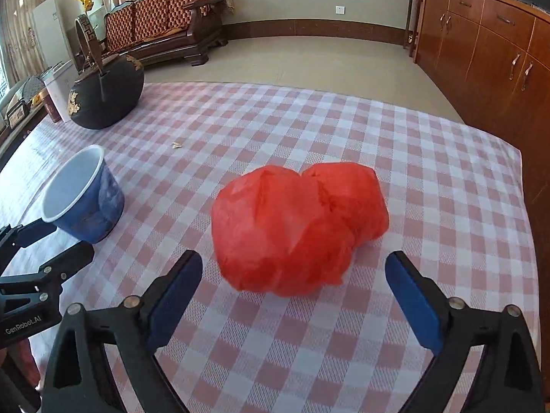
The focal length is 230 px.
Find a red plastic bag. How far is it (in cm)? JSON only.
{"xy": [287, 232], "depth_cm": 9.1}
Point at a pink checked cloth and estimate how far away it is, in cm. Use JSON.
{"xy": [340, 353], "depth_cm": 10.1}
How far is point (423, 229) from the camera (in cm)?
14.6
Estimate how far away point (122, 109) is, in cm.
27.0
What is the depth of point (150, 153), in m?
0.220
